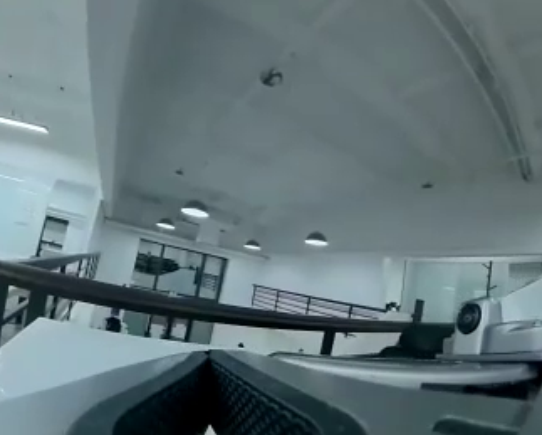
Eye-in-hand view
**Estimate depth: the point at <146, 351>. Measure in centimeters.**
That's 30.9 cm.

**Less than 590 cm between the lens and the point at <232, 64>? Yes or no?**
Yes.

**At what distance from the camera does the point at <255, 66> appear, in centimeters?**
Roughly 274.1 cm.

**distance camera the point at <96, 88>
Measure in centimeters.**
It's about 128.0 cm away.

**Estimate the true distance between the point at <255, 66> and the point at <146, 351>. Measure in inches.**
It's about 122.7 in.

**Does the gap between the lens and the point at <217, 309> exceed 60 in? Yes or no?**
No.

